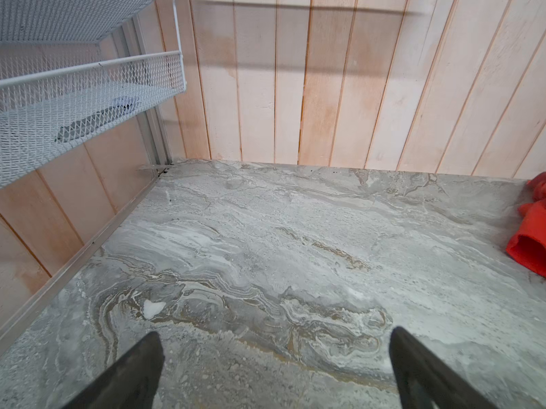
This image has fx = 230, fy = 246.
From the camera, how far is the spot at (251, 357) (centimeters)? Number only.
18.6
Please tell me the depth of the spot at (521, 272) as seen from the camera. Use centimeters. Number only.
25.3
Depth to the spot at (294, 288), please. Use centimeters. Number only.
23.6
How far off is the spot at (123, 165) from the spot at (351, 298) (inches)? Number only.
16.3
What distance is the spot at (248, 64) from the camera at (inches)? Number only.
15.7
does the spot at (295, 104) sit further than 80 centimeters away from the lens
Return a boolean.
false
